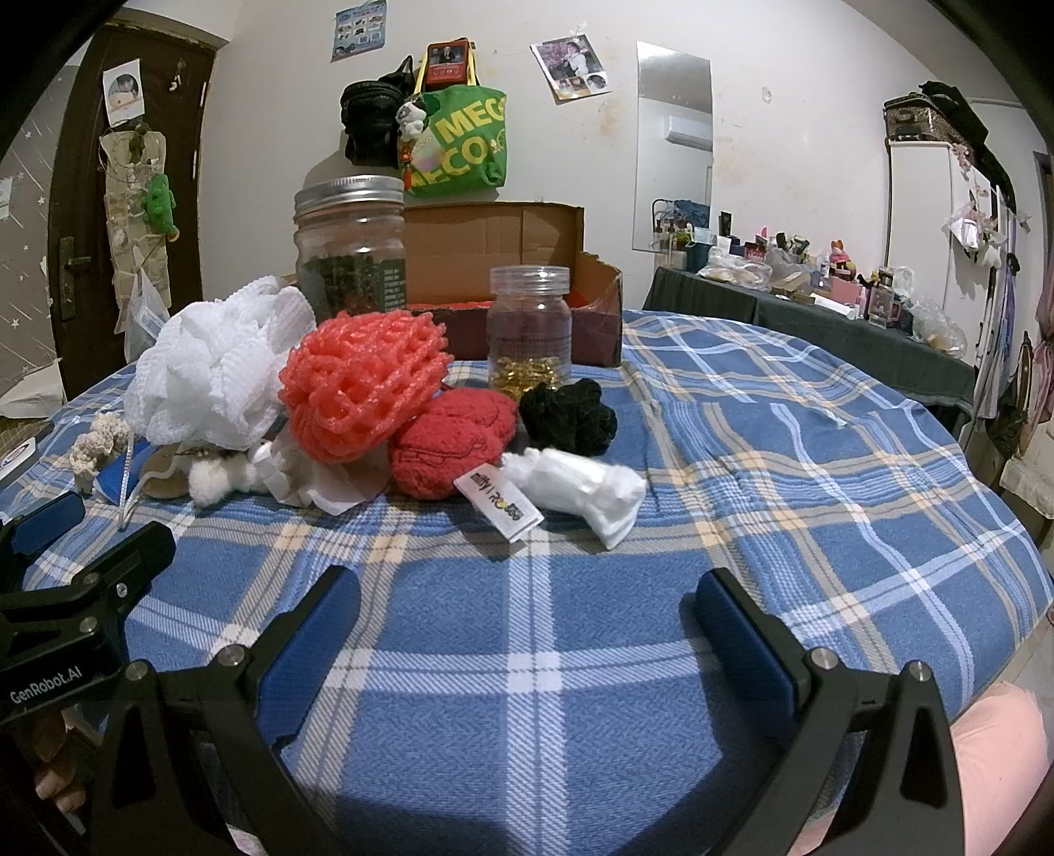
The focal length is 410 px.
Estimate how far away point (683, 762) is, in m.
0.064
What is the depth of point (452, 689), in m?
0.081
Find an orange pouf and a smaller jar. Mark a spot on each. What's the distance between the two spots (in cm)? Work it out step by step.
Orange pouf: at (360, 376), depth ≈ 11.4 cm
Smaller jar: at (528, 316), depth ≈ 18.7 cm
Difference in the image plane ≈ 6.7 cm
Depth difference = 18.7 - 11.4 = 7.3 cm
Distance = √(difference in the image plane² + depth difference²) = √(6.7² + 7.3²) = 9.9 cm
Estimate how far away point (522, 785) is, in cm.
6.1
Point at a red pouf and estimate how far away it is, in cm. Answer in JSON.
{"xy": [462, 429], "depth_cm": 14.5}
